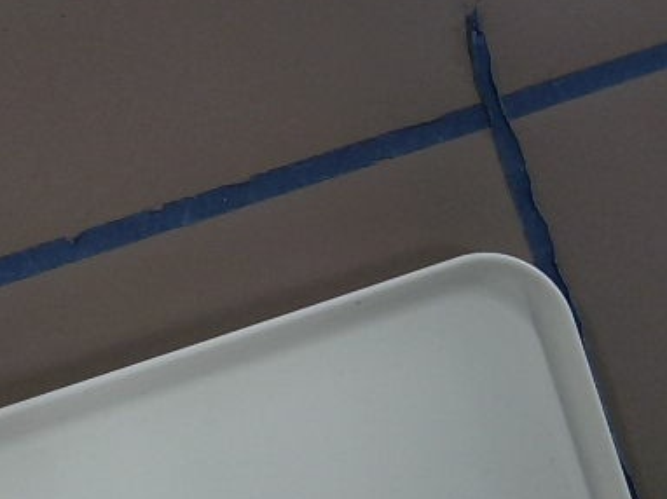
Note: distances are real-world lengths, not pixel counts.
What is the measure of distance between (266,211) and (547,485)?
5.83 inches

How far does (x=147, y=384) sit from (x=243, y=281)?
0.05 m

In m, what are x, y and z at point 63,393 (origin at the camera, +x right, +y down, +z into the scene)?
(-0.094, 0.050, 0.279)

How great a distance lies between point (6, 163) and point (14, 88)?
0.03 meters

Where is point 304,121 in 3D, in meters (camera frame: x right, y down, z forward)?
(-0.011, -0.048, 0.307)

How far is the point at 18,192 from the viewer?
0.29 m

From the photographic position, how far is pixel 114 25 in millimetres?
301

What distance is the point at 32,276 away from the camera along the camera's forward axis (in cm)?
28.9

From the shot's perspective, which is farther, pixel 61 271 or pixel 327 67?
pixel 327 67

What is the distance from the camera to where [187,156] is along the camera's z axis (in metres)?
0.30

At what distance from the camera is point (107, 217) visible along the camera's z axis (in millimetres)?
294

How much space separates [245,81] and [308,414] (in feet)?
0.41

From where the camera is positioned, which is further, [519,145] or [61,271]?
[519,145]

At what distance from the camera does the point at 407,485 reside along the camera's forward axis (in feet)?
0.98

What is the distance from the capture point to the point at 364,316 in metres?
0.30

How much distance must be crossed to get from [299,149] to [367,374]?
0.09 meters

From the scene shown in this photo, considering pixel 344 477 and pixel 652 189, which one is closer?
pixel 344 477

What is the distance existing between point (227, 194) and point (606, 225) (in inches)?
5.78

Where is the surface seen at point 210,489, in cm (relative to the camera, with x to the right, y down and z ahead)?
(-4.5, 8.7, 28.9)

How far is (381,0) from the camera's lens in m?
0.32

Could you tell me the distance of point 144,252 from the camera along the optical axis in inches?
11.60
